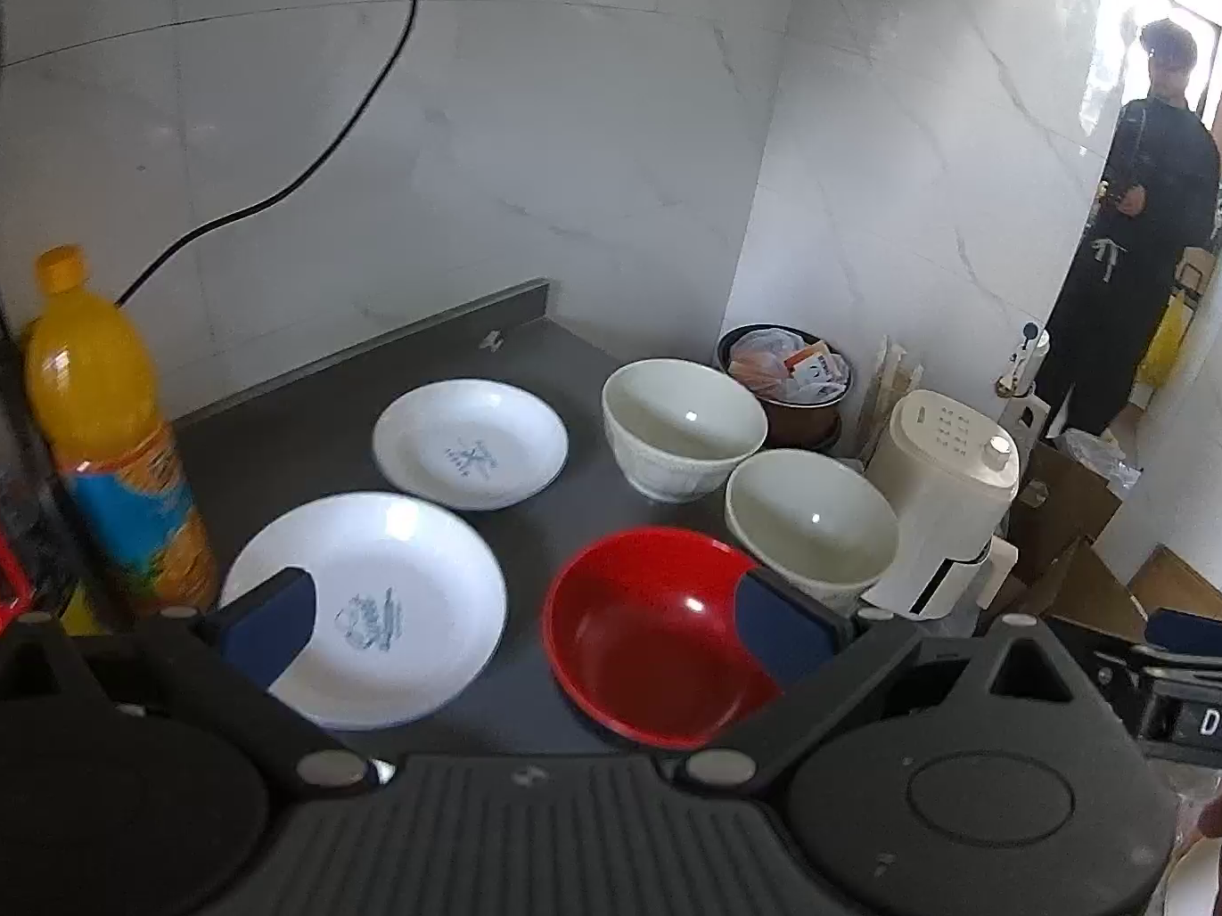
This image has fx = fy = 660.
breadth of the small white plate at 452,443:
7.1 in
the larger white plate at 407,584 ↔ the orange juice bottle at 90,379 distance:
11.2 in
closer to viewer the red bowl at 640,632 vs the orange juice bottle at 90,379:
the orange juice bottle
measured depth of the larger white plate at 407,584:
19.7 in
